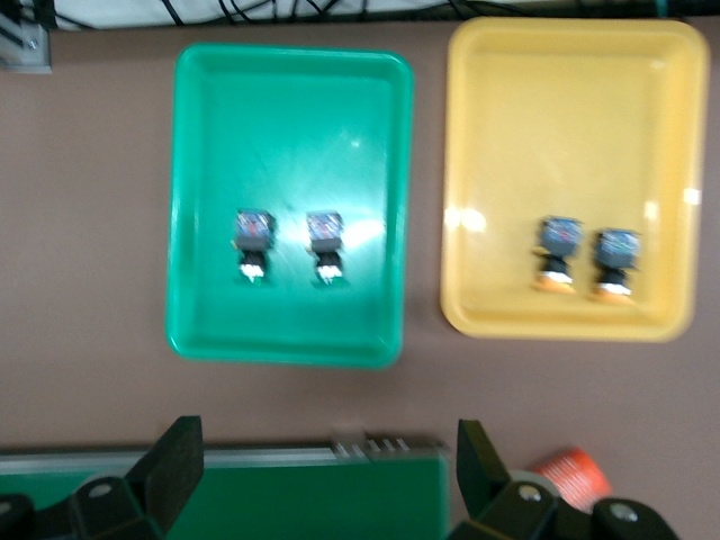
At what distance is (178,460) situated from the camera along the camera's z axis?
130 mm

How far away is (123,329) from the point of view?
0.491 m

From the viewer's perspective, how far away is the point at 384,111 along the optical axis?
1.582ft

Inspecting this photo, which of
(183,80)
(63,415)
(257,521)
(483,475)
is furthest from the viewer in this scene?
(63,415)

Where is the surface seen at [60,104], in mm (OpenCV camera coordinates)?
(-340, -189, 484)

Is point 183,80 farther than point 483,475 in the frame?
Yes

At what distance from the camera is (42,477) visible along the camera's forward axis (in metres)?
0.424

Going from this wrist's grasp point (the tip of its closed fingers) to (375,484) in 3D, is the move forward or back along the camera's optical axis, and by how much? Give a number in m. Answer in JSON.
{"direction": "forward", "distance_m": 0.262}

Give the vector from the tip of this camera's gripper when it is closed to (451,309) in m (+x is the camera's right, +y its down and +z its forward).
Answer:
(0.105, -0.019, 0.298)

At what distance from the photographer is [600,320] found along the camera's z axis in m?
0.480

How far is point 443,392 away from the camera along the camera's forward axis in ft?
1.618

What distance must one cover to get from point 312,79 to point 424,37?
133mm

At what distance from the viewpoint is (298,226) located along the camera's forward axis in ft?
1.599

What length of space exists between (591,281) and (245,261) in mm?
384

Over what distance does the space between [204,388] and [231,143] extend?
0.278m

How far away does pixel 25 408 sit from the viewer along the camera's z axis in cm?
49.4

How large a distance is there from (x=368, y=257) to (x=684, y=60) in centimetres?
39.3

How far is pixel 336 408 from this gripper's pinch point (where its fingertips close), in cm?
34.4

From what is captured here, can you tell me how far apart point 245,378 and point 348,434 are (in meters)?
0.132

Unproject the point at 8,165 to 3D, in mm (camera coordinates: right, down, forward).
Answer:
(-400, -120, 487)

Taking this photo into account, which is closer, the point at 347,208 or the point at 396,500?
the point at 396,500

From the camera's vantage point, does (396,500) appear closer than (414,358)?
Yes

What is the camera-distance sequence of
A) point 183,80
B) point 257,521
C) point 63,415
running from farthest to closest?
1. point 63,415
2. point 183,80
3. point 257,521

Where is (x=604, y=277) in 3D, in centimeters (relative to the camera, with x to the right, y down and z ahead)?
(26.2, 0.6, 46.9)

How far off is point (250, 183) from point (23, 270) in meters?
0.278

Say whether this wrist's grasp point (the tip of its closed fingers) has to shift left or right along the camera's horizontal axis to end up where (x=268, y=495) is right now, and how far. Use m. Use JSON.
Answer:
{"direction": "left", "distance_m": 0.082}

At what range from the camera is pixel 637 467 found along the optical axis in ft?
1.628
